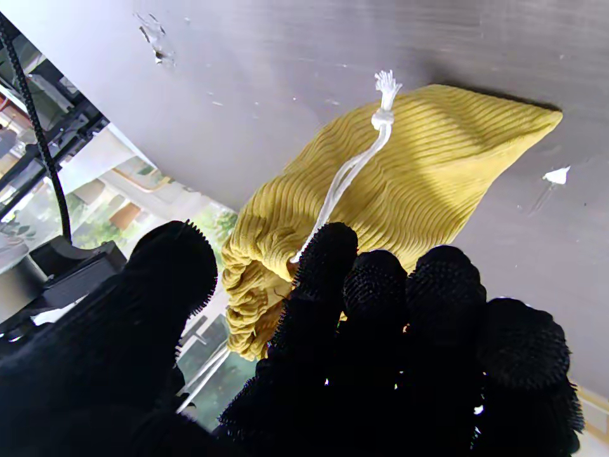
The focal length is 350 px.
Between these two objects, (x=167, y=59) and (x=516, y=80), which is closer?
(x=516, y=80)

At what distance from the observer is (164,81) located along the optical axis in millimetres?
505

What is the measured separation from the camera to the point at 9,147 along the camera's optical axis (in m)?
2.167

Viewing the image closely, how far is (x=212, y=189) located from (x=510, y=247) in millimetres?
685

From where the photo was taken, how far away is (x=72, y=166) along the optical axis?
3.636 ft

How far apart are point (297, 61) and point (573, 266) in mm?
295

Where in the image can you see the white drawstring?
(351, 172)

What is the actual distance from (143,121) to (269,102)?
1.509ft

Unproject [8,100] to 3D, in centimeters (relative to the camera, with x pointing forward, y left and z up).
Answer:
(206.4, 166.2, 71.8)

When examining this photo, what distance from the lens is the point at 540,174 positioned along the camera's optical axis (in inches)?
9.20

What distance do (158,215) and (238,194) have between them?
29.8cm

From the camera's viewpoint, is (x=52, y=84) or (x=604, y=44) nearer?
(x=604, y=44)

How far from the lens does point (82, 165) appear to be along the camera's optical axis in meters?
1.104

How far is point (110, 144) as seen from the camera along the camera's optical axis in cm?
113.7

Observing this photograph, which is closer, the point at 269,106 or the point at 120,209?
the point at 269,106

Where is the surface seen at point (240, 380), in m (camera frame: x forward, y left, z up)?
(0.610, 0.113, -0.269)

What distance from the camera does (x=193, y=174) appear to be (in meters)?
0.857

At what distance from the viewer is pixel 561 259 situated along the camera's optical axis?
0.290 metres
